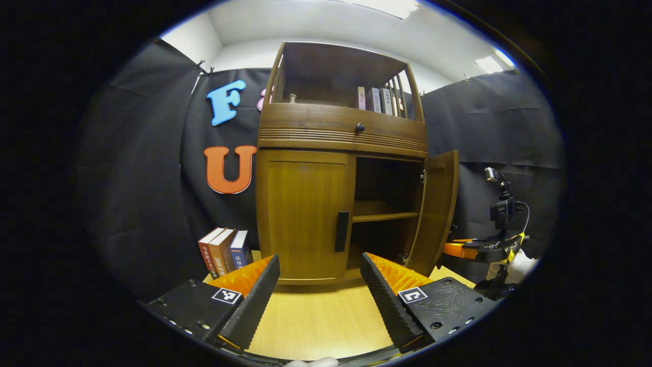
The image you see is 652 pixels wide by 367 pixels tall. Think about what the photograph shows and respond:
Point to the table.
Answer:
(316, 315)

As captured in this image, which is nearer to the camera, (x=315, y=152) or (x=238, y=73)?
(x=315, y=152)

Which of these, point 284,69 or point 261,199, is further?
point 284,69

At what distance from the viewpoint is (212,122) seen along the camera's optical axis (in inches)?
29.17

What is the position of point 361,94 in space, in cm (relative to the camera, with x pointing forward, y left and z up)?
(63.6, -17.8, 48.8)

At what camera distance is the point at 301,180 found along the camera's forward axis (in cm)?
43.2

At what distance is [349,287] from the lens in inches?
21.16

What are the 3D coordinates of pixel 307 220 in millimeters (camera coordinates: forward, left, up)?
(448, 45, -112)

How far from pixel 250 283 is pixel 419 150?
0.581 meters

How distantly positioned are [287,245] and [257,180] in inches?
9.19

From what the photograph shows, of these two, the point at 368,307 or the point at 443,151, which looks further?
the point at 443,151

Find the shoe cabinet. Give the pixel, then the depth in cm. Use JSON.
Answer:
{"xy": [341, 152], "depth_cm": 43.8}

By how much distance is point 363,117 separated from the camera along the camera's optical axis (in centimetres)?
43.7

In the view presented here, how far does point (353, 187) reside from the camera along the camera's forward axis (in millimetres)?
455

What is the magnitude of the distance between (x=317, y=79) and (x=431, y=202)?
0.852 meters

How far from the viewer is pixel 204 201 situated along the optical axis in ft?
2.522

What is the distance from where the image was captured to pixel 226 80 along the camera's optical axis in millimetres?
720

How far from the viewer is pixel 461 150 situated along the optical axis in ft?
2.764

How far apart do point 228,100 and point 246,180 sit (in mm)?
591
